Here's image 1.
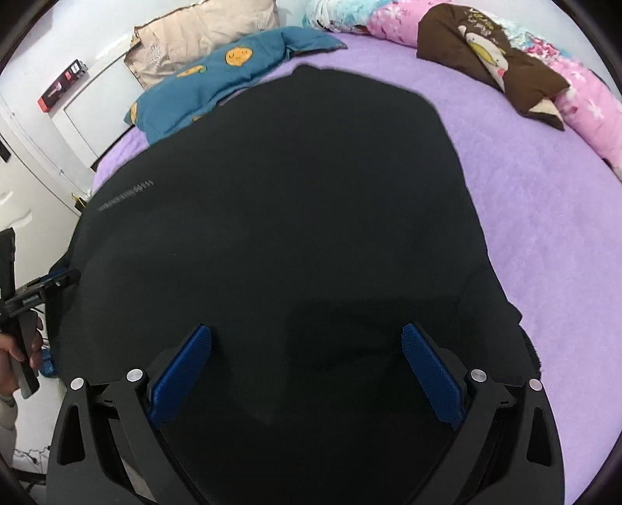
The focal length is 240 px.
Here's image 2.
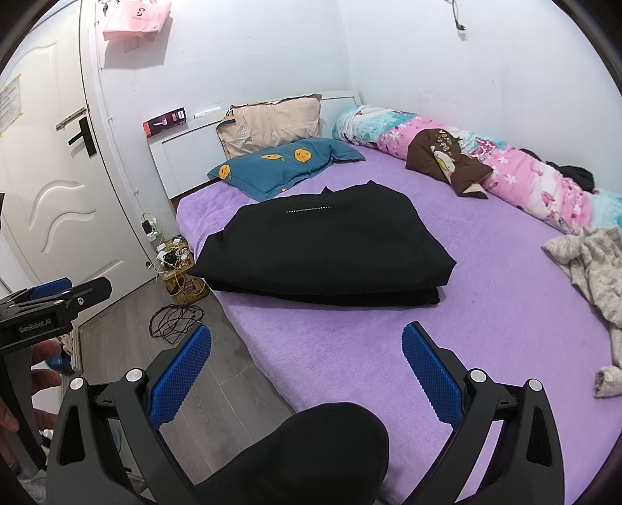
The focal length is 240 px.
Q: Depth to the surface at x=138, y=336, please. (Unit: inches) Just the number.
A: 39.2
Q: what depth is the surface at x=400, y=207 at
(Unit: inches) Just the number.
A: 22.6
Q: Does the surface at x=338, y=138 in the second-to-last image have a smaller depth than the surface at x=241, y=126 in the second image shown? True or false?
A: true
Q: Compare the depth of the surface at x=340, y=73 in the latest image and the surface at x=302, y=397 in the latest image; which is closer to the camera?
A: surface at x=302, y=397 in the latest image
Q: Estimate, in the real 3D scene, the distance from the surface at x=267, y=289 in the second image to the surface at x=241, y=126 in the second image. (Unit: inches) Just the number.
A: 38.9
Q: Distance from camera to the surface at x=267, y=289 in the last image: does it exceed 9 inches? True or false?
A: true
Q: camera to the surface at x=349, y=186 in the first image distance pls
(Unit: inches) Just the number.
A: 5.3
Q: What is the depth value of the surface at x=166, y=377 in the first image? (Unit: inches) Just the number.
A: 2.7
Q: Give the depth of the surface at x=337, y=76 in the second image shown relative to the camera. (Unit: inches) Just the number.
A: 55.1
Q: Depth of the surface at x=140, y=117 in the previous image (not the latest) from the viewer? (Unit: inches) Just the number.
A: 19.4
